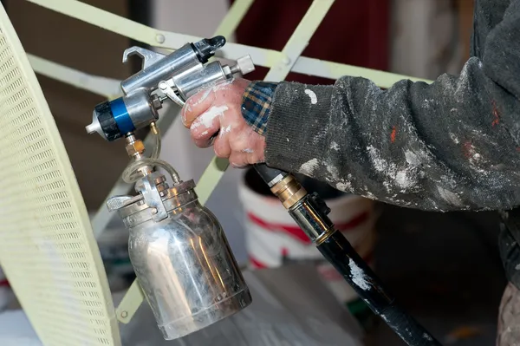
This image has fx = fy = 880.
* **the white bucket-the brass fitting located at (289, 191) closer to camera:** The brass fitting.
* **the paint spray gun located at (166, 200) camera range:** 94 cm.
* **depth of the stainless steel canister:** 93 cm.
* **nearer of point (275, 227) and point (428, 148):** Point (428, 148).
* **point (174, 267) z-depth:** 93 cm.
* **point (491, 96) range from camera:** 85 cm.
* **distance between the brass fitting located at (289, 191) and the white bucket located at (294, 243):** 68 cm.
